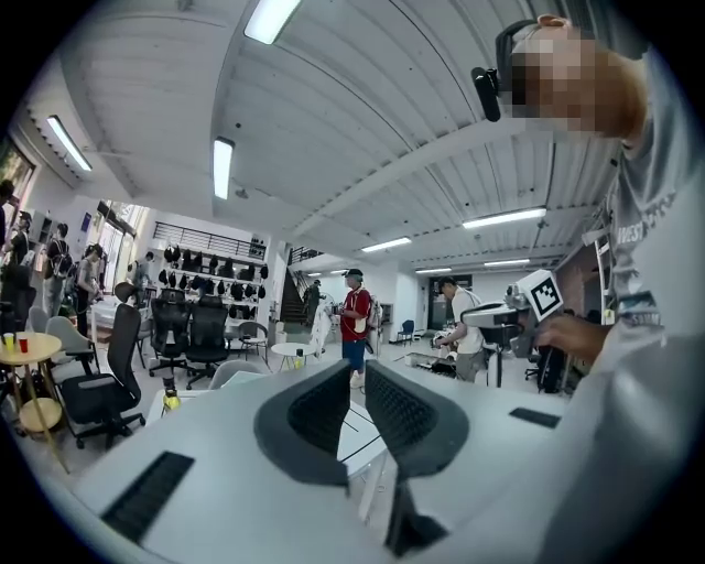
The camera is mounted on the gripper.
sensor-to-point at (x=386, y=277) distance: 17.5 feet
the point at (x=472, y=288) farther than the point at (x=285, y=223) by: 4.9 feet
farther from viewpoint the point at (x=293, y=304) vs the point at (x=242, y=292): The point at (x=293, y=304)
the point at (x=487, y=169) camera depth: 4.8 feet
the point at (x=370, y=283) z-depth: 18.7 feet
